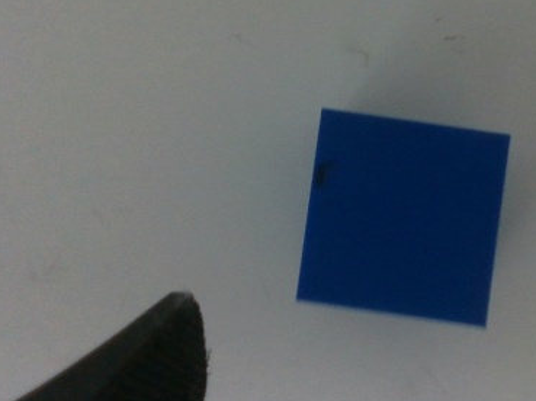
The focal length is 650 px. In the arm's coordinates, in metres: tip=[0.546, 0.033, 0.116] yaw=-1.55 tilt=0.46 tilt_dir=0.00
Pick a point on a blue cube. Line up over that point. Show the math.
Blue cube: at (408, 175)
Where the gripper would land: (389, 314)
Offset right in the picture ≈ 0.005 m
Offset up in the picture ≈ 0.036 m
Picture right, in the arm's axes = (cos(yaw), sin(yaw)) = (cos(-1.55), sin(-1.55)) = (0.021, -1.000)
Picture up, in the arm's axes = (-sin(yaw), cos(yaw)) = (1.000, 0.021)
Move = offset right * picture right + offset up * picture up = 0.005 * (0.021, -1.000) + 0.036 * (1.000, 0.021) = (0.036, -0.004) m
Target = tip + move = (0.546, 0.033) + (0.036, -0.004) = (0.582, 0.029) m
Length of the move = sqrt(0.036^2 + (-0.004)^2) = 0.036 m
Lined up before moving (within 0.02 m)? 0.036 >= 0.02, so no
